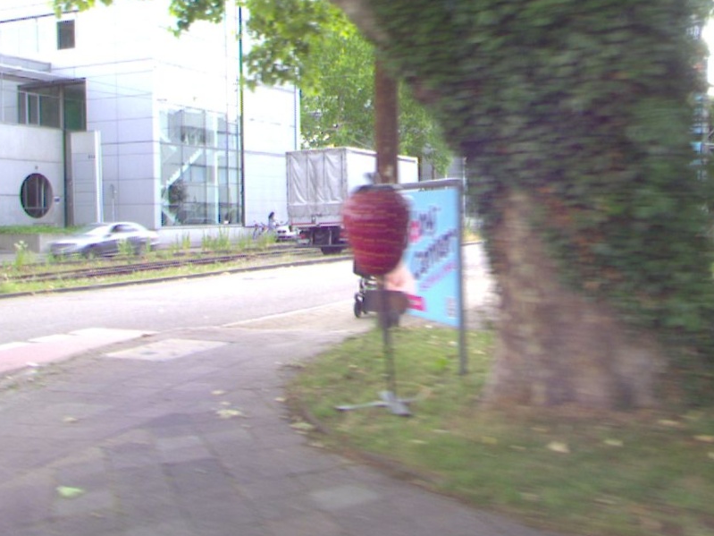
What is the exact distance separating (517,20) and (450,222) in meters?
3.00

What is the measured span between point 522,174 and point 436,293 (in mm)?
2962

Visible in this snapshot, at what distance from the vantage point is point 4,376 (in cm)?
858

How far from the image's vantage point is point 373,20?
194 inches

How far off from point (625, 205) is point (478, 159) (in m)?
0.86

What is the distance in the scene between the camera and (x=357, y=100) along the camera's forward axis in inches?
2707

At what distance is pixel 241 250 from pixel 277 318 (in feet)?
83.3

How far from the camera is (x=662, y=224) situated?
462 cm

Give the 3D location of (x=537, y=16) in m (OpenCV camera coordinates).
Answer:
(0.89, -1.19, 4.25)

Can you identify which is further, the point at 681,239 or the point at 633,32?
the point at 681,239

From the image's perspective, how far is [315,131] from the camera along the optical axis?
67.1 m

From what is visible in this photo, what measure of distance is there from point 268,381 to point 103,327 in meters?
5.45

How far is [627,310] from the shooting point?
484 cm

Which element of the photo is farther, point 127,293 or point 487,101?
point 127,293

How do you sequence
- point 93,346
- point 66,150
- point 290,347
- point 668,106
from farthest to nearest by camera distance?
point 66,150
point 93,346
point 290,347
point 668,106

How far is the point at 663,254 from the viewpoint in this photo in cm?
472

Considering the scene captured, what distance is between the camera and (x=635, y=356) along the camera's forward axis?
493 cm

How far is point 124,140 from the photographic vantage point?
4764 cm

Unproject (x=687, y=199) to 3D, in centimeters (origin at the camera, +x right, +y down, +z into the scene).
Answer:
(175, -35, 459)

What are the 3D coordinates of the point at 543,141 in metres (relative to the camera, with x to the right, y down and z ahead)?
(1.00, -0.65, 4.65)

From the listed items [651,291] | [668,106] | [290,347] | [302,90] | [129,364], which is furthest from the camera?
[302,90]

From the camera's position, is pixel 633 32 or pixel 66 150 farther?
pixel 66 150

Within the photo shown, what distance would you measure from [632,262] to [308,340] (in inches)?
220
